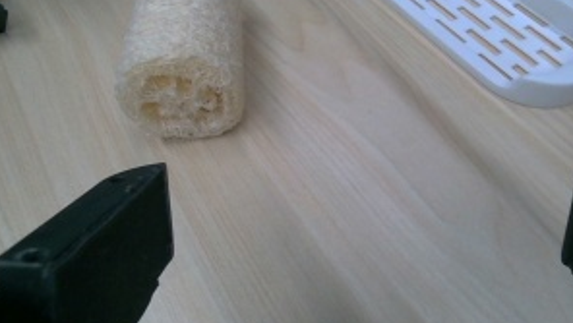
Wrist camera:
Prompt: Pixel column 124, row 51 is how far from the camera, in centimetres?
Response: 16.9 centimetres

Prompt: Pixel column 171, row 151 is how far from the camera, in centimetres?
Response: 19.3 centimetres

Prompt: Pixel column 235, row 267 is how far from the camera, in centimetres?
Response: 16.3 centimetres

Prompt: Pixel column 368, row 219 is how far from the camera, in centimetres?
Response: 16.6 centimetres

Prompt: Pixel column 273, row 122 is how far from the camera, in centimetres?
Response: 19.6 centimetres

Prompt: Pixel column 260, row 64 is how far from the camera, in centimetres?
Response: 21.5 centimetres

